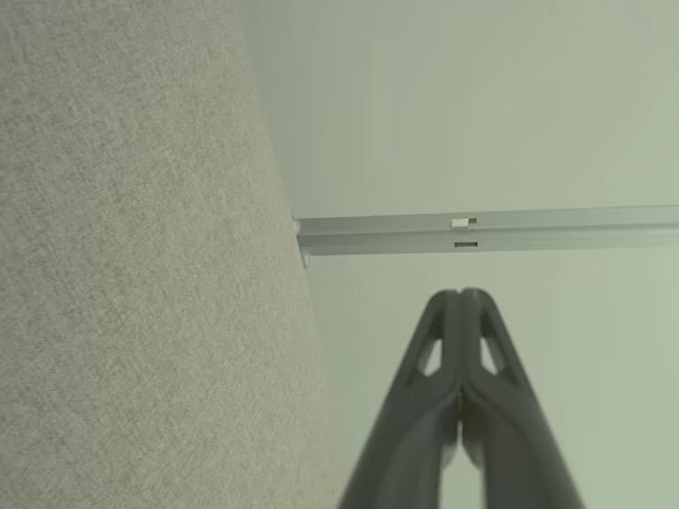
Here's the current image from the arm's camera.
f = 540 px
Operator: For the surface at column 416, row 110 and the surface at column 216, row 298, whose distance to the camera is larger?
Robot: the surface at column 416, row 110
Operator: Estimate the true distance between the surface at column 216, row 298 and the surface at column 592, row 425. In centimetres, please.
Robot: roughly 83.6cm
Operator: Relative to the surface at column 200, row 325, how far back does the surface at column 592, row 425 sit? In centimetres, please.
Robot: roughly 61.7cm
Operator: How far into the scene is the surface at column 338, row 473, counting from the camera? In centimetres, please.
Robot: roughly 46.1cm
Operator: Need to know the nearer one: the surface at column 626, row 266 or the surface at column 250, row 286.
Robot: the surface at column 250, row 286
